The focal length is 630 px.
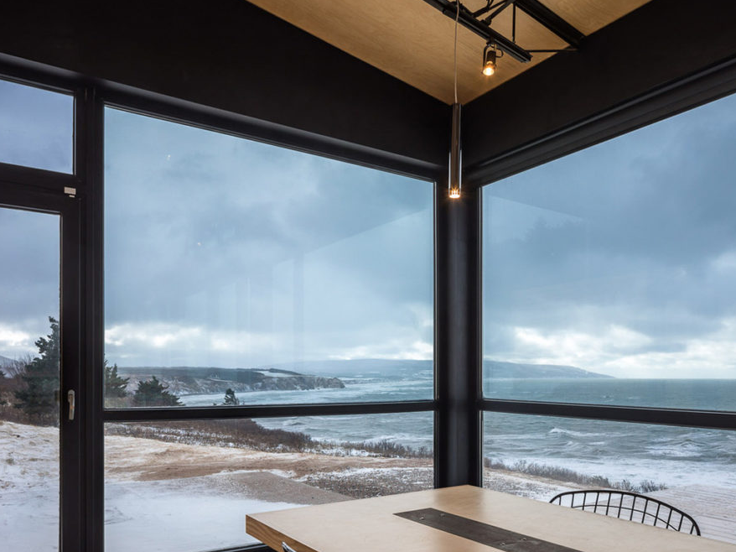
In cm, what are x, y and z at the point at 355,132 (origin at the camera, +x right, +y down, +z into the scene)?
(-9, -99, 441)

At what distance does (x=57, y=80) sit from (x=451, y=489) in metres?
2.87

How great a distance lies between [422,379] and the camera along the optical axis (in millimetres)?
4782

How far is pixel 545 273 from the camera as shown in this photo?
14.3 feet

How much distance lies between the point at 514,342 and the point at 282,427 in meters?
1.75

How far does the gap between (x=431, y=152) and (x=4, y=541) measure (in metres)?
3.67

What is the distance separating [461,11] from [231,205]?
5.83 feet

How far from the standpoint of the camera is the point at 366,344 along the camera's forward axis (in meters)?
4.54

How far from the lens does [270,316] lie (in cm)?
408

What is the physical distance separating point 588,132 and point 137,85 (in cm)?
272

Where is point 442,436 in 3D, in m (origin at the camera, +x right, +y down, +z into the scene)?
(0.56, 1.22, 4.79)

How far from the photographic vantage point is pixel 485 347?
4.76m

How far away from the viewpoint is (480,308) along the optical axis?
15.8 feet

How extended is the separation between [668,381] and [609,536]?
1814 millimetres

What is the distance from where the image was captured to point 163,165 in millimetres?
3716

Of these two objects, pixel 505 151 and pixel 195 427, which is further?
pixel 505 151

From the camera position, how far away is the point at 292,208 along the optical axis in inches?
167

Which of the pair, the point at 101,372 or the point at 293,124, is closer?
the point at 101,372

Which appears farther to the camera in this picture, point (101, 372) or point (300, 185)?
point (300, 185)

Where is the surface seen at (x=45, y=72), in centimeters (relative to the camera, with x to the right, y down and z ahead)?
(-168, -106, 326)

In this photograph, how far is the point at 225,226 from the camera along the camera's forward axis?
3938 mm
